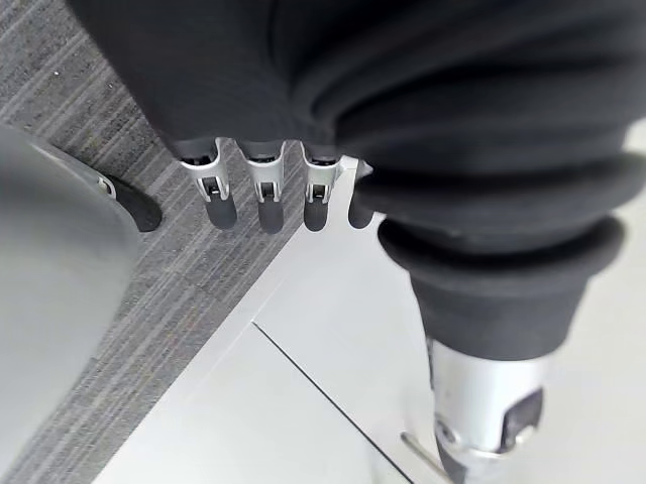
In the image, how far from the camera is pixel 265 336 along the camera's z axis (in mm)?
577

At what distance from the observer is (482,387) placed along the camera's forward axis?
0.07 meters

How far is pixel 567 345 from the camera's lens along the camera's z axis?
0.29 metres

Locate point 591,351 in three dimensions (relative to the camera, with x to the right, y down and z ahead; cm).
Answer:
(23.4, 9.2, 27.5)

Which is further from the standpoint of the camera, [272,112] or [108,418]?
[108,418]

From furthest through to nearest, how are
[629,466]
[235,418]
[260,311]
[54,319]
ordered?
[260,311]
[235,418]
[629,466]
[54,319]

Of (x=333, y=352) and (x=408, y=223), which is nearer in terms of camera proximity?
(x=408, y=223)

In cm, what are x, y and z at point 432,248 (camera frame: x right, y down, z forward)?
(2.0, 0.0, 6.2)

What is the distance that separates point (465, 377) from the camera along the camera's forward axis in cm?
6.8

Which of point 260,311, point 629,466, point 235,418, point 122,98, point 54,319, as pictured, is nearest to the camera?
point 54,319

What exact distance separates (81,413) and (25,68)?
558mm

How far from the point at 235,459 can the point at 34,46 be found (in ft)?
2.11

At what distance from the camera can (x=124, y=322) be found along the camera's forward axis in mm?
549

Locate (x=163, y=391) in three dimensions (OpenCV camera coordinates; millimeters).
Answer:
(-343, 289, 620)

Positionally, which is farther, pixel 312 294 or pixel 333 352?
pixel 312 294

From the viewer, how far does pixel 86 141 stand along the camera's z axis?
1.464ft

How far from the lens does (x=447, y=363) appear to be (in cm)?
7.0

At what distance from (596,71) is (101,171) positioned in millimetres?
582

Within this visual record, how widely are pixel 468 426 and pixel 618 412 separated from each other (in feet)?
0.90

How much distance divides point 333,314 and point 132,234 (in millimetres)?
363

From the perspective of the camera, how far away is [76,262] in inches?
6.12

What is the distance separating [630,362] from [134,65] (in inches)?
14.69

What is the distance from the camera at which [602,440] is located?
23.9 centimetres
